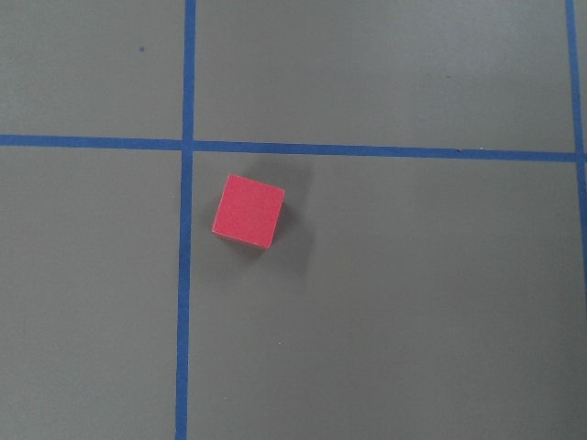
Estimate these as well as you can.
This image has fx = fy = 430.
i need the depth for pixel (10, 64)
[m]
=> Roughly 0.388 m
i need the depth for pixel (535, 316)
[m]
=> Roughly 0.426 m
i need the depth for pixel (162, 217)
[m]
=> Roughly 0.393 m
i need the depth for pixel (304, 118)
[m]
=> Roughly 0.416 m
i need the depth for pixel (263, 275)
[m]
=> Roughly 0.399 m
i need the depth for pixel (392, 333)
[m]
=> Roughly 0.408 m
